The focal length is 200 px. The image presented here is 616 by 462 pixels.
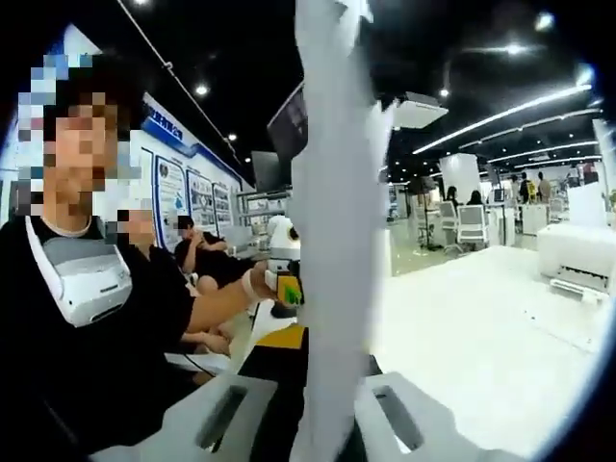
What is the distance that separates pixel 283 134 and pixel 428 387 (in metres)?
1.144

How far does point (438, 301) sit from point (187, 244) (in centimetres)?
190.4

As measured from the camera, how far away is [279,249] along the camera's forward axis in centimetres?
29.9

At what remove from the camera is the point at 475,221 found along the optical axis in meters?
2.171

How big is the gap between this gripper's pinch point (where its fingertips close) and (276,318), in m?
0.439

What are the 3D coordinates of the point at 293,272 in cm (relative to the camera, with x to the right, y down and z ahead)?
(-2.3, 5.7, 29.3)

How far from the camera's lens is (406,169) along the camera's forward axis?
15.845ft

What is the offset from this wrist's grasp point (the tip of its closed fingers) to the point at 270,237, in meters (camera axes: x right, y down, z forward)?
(-0.070, -0.050, 0.186)

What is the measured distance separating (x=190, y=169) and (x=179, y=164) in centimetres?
31.8

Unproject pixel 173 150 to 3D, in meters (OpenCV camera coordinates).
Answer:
(-1.696, -1.049, 1.994)

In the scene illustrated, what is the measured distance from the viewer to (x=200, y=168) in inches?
112.90

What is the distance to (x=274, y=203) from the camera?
5197 mm

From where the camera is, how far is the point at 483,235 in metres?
2.090

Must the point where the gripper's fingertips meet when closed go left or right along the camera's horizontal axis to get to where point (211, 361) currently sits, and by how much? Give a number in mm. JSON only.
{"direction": "left", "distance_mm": 272}

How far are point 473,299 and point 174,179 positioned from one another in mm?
2772

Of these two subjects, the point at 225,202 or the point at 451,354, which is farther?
the point at 225,202

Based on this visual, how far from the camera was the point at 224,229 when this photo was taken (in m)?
3.861

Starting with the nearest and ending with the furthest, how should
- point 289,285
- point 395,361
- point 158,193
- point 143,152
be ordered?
1. point 289,285
2. point 395,361
3. point 143,152
4. point 158,193

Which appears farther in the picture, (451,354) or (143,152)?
(143,152)

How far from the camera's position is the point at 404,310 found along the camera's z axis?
0.445m

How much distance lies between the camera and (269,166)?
164.6 centimetres

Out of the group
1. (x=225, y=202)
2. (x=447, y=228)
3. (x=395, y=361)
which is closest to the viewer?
(x=395, y=361)

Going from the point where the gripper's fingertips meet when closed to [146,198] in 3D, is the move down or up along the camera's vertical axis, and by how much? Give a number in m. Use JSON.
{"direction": "up", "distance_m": 0.390}

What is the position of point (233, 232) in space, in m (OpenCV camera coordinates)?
(-1.588, -0.033, 4.100)

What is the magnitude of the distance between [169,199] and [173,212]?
0.155 metres

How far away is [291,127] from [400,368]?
102.3 cm
